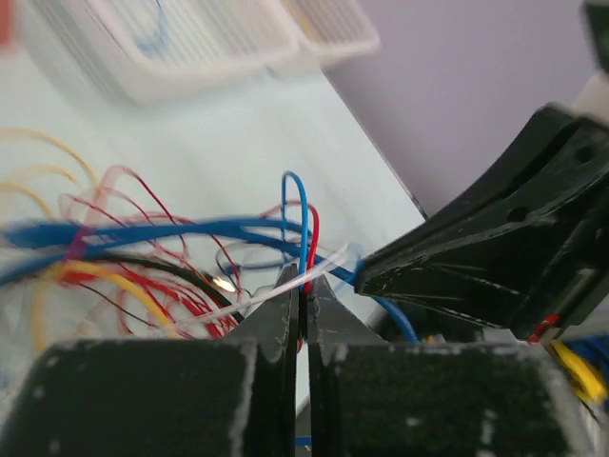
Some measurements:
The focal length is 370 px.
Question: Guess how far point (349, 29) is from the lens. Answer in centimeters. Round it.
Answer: 73 centimeters

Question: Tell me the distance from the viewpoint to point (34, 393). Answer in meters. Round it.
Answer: 0.03 meters

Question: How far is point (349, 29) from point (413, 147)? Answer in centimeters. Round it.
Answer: 27 centimeters

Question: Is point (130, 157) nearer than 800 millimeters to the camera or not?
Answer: yep

